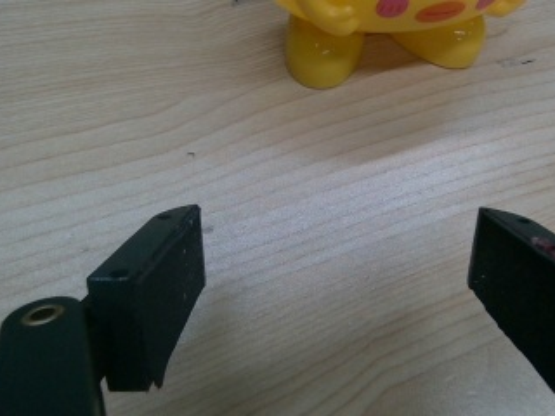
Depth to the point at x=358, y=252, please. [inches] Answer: 4.8 in.
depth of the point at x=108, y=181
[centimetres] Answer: The depth is 13.2 cm.
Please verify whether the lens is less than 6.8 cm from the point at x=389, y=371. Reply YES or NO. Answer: NO
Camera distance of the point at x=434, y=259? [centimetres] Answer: 12.2 cm from the camera.
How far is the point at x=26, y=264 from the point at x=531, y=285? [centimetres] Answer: Close to 13.5 cm.
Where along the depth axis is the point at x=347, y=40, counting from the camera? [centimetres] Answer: Roughly 14.4 cm from the viewpoint.
